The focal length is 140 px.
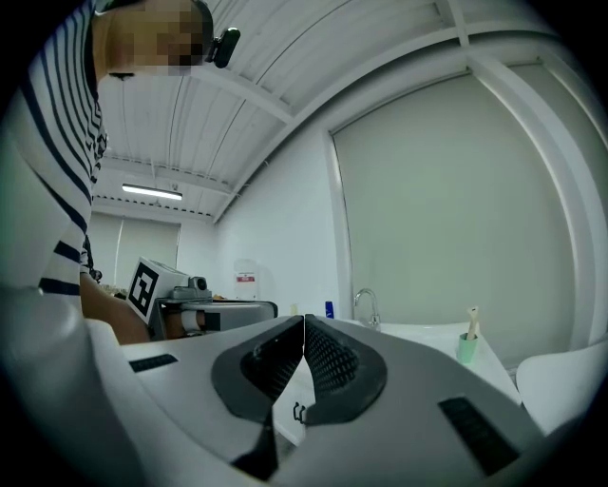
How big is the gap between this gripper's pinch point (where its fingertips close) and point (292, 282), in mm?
1151

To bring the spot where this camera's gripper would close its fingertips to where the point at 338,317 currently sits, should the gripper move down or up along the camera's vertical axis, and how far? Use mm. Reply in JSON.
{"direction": "down", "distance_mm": 421}

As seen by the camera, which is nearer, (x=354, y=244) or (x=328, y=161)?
(x=354, y=244)

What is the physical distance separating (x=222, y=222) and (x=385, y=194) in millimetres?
3798

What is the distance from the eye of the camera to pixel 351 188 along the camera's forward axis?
110.1 cm

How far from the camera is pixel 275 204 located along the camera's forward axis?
1575mm

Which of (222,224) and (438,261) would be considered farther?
(222,224)

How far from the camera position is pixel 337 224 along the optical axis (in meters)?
1.023

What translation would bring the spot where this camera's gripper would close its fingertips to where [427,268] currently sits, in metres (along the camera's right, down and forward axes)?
(0.700, 0.085, 0.558)

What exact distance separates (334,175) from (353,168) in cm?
17.2

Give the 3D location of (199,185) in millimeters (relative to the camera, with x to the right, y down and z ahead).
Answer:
(-1933, -1070, 2171)

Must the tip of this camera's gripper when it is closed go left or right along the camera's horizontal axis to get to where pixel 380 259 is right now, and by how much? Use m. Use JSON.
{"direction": "right", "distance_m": 0.502}

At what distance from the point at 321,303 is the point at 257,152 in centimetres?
208.4

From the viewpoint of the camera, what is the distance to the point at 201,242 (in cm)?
355.9

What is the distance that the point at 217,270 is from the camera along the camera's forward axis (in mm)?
3424

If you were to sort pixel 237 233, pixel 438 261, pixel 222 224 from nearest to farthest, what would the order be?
pixel 438 261
pixel 237 233
pixel 222 224

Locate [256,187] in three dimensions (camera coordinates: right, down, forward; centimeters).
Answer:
(-73.8, -87.5, 207.2)

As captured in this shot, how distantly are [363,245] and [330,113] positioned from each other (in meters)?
1.340

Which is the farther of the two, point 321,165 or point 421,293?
point 321,165

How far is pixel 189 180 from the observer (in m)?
2.054

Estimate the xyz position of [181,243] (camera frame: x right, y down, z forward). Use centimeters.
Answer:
(-332.8, -3.9, 319.4)

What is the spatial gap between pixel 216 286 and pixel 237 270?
2.865 m

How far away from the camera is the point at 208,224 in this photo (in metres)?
3.785

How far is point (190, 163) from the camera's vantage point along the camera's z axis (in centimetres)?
181.9

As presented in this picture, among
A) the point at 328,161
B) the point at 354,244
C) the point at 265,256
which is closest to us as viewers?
the point at 354,244

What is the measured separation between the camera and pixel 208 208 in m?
3.449

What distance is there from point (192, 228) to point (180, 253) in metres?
0.766
